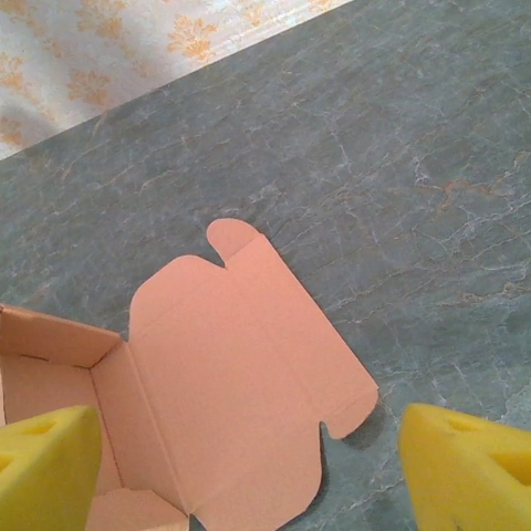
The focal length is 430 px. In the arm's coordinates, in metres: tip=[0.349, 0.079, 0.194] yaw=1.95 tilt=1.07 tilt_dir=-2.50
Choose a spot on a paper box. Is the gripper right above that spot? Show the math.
Paper box: pixel (229, 371)
Spot straight below the gripper: (392, 486)
Error right in the picture ≈ -0.096 m
Error up in the picture ≈ 0.075 m
Picture right, in the arm's axes = (cos(yaw), sin(yaw)) = (cos(1.95), sin(1.95)) = (-0.370, 0.929)
Picture up, in the arm's axes = (-sin(yaw), cos(yaw)) = (-0.929, -0.370)
Move = error right × picture right + error up × picture up = -0.096 × (-0.370, 0.929) + 0.075 × (-0.929, -0.370) = (-0.034, -0.117) m
New position = tip + move = (0.349, 0.079) + (-0.034, -0.117) = (0.315, -0.038) m
Length of the move = √((-0.034)² + (-0.117)²) = 0.122 m
Lined up (within 0.02 m)? 0.122 ≥ 0.02, so no
